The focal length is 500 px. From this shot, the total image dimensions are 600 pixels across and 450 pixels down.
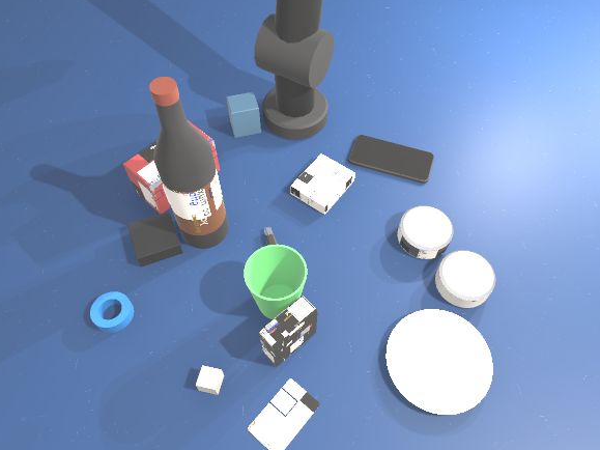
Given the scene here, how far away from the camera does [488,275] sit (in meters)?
0.742

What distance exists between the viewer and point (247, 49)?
1073 mm

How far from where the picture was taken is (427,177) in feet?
2.874

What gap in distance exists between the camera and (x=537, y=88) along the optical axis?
3.321 feet

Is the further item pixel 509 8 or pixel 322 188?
pixel 509 8

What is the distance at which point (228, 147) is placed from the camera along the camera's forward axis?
924mm

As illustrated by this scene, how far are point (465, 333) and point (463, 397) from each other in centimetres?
9.2

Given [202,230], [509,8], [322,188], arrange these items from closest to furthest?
[202,230], [322,188], [509,8]

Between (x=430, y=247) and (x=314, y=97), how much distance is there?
368 mm

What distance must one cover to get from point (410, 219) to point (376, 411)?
296 millimetres

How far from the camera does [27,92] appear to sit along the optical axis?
99.8cm

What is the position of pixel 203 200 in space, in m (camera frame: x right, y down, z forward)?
(-0.133, -0.034, 0.709)

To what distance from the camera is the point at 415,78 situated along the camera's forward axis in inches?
40.43

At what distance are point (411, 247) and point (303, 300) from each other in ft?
0.698

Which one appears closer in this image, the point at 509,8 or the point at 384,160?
the point at 384,160

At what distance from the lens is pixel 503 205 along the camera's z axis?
2.800 ft

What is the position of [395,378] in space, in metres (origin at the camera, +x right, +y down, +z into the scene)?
(0.130, 0.209, 0.681)
